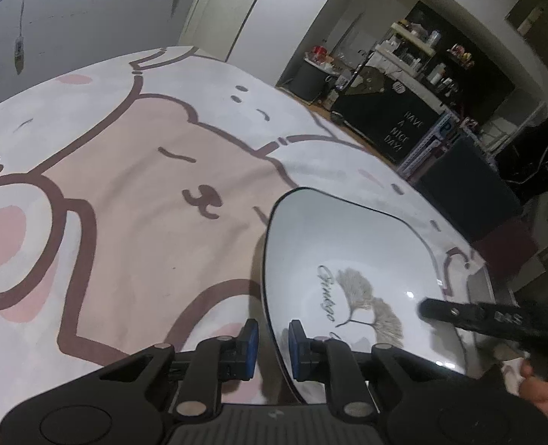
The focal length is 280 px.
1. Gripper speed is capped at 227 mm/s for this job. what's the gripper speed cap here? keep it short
227 mm/s
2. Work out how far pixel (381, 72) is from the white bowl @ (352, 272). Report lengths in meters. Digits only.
1.838
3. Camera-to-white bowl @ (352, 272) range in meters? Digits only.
0.219
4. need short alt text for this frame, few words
Gripper by leaf-print dish on cartoon cloth
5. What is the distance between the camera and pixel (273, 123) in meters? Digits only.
0.353
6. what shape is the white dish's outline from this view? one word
Oval
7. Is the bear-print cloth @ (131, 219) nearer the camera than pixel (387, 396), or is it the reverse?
pixel (387, 396)
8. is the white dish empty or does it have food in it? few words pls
It's empty
